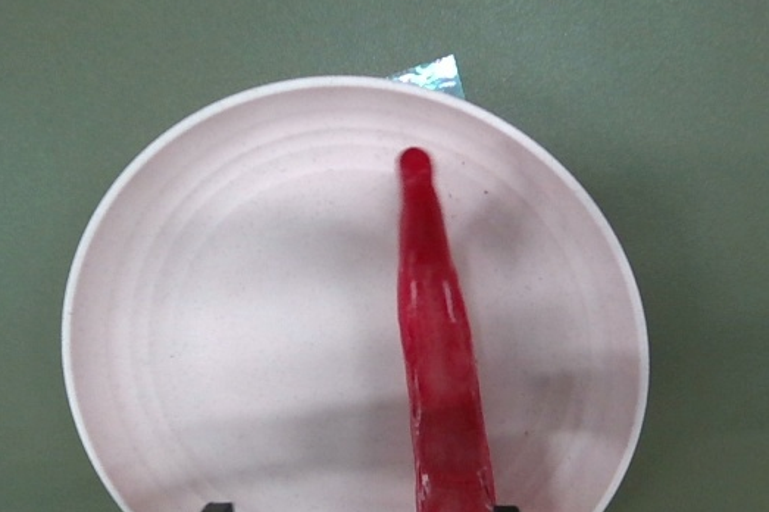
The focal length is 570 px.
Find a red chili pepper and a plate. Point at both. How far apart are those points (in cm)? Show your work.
Red chili pepper: at (447, 427), depth ≈ 18.9 cm
Plate: at (235, 365), depth ≈ 21.5 cm
Gap in the image plane ≈ 8.0 cm
Depth gap = 21.5 - 18.9 = 2.6 cm
Total distance = √(gap in the image plane² + depth gap²) = √(8.0² + 2.6²) = 8.4 cm
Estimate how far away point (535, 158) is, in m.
0.169
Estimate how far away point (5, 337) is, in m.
0.224
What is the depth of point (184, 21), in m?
0.189
